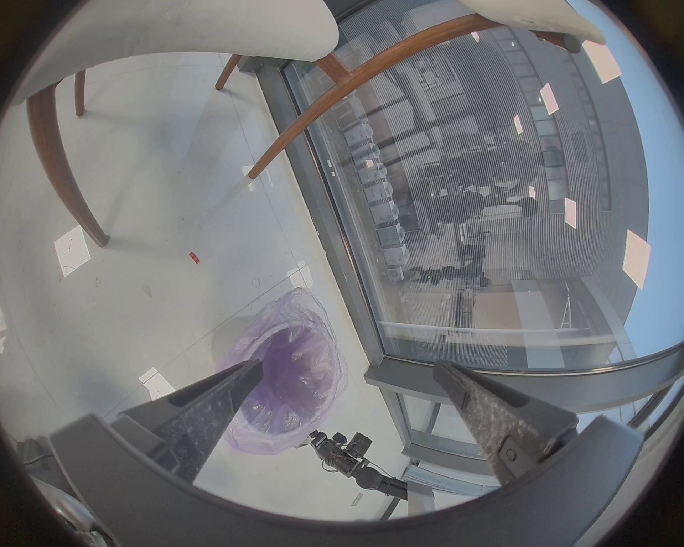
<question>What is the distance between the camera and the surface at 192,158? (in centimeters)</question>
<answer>33.0 cm</answer>
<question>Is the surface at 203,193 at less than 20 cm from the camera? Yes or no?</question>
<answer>no</answer>
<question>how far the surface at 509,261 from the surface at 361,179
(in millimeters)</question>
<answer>469 mm</answer>
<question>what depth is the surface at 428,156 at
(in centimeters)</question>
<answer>37.8 cm</answer>
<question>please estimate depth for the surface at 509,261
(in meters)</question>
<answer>0.380 m</answer>
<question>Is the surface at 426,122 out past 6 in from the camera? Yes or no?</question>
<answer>yes</answer>
